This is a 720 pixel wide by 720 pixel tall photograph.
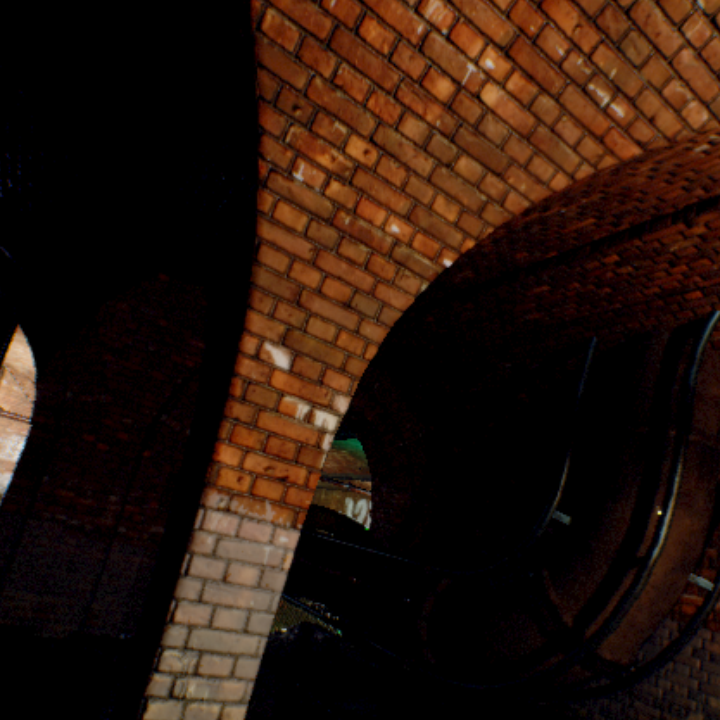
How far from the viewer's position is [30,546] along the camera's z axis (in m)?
5.82

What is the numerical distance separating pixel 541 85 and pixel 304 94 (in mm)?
1007

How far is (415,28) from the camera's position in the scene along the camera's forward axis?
2.27 metres

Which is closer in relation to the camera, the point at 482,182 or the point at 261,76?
the point at 261,76

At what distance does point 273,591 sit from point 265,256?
143 cm

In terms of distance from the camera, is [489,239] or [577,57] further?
[489,239]

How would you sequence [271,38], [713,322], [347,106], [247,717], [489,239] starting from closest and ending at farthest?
[271,38], [347,106], [489,239], [713,322], [247,717]

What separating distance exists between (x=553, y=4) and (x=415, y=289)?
1211 mm

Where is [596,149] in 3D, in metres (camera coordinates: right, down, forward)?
(1.10, -0.96, 2.66)

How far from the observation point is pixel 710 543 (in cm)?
501

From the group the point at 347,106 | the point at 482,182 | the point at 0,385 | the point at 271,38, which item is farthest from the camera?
the point at 0,385

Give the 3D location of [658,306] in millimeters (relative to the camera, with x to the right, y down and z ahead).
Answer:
(2567, -436, 4739)

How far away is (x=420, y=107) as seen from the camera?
2.41 meters

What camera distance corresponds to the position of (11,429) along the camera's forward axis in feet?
61.4

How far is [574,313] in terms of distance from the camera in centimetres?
510

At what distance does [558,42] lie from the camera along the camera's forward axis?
2.37 meters

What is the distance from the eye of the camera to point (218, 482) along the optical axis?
225 centimetres

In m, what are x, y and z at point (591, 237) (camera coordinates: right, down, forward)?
(1.73, -0.89, 4.18)

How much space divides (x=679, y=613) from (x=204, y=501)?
16.6 ft

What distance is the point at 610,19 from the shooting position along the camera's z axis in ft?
7.69

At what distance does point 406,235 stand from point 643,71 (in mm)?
1202

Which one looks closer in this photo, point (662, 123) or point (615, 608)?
point (662, 123)

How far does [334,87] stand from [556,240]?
255 cm
